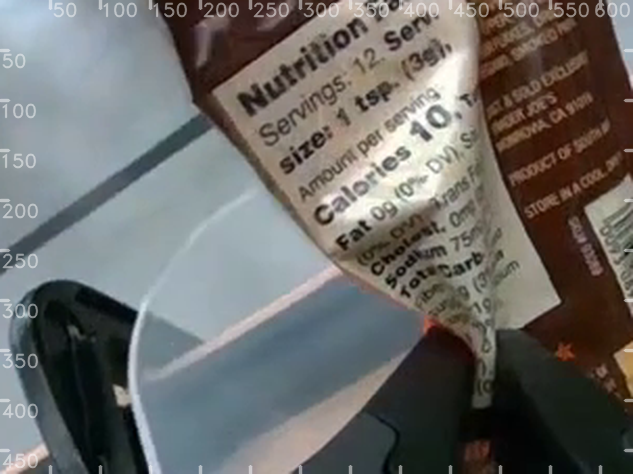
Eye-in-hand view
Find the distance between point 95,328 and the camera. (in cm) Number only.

19.9

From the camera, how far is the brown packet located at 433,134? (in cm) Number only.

9.5

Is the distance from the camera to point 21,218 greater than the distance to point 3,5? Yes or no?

No.

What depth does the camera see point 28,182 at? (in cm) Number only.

181.6

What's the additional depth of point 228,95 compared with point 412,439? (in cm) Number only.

2.9

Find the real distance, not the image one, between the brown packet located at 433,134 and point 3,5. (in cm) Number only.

268.3

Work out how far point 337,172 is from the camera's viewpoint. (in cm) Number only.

9.9

